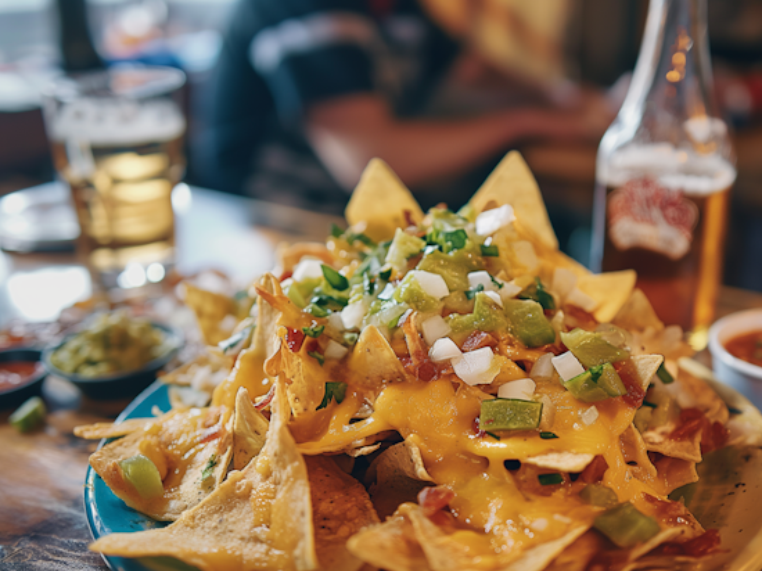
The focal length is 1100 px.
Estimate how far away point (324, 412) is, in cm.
42.7
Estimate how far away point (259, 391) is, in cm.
44.7
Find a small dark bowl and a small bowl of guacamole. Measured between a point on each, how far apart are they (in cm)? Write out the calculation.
Small dark bowl: at (118, 379), depth ≈ 54.3 cm
Small bowl of guacamole: at (112, 355), depth ≈ 55.9 cm
Offset in the image plane ≈ 1.4 cm
Depth offset = 55.9 − 54.3 = 1.6 cm
Straight-line distance = √(offset in the image plane² + depth offset²) = √(1.4² + 1.6²) = 2.1 cm
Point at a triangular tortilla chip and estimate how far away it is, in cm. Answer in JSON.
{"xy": [243, 521], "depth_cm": 40.2}
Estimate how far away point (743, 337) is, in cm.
55.8
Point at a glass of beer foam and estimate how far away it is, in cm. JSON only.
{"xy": [121, 167], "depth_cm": 67.1}
